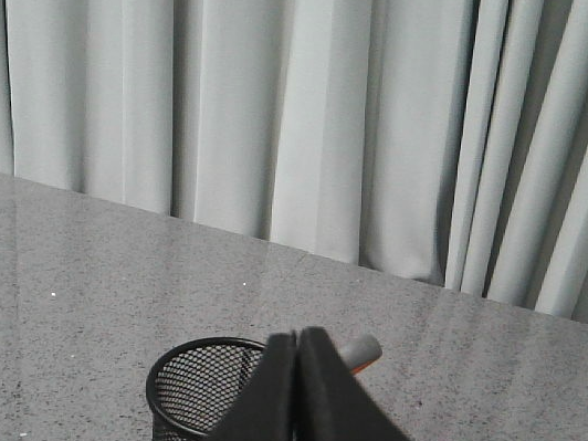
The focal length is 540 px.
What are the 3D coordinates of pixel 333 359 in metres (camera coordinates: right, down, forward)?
(0.007, 0.025, 0.097)

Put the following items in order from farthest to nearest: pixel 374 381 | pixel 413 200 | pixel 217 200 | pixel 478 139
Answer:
pixel 217 200 > pixel 413 200 > pixel 478 139 > pixel 374 381

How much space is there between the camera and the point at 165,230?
0.743 metres

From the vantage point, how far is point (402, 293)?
66.2 cm

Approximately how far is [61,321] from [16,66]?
18.49 inches

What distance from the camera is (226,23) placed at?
27.07 inches

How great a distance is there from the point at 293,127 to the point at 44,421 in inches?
17.86

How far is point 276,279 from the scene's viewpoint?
0.653 metres

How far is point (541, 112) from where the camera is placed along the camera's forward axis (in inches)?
25.76

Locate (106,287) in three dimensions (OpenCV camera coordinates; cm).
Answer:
(-19.8, 7.1, 57.8)

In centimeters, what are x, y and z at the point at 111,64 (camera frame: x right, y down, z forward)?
(-26.0, -22.1, 77.9)

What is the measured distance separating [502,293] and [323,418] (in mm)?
702

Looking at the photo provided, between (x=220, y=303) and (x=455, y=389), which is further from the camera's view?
(x=220, y=303)

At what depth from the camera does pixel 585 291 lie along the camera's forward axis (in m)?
0.706

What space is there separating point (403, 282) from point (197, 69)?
1.301 feet

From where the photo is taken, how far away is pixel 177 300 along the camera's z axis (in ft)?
1.881

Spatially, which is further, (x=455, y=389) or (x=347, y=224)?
(x=347, y=224)

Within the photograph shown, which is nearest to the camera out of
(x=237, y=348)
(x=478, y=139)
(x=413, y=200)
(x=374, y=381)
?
(x=237, y=348)

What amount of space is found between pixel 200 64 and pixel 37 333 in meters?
0.402

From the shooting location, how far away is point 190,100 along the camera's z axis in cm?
76.0

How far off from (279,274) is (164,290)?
14.3 cm

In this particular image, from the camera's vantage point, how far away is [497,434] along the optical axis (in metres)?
0.441

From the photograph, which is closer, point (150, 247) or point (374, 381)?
point (374, 381)
